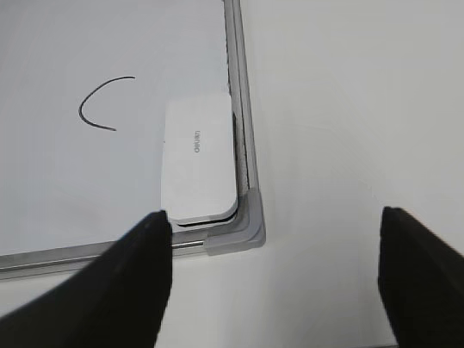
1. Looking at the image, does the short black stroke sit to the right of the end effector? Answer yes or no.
No
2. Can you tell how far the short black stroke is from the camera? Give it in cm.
About 45.7 centimeters
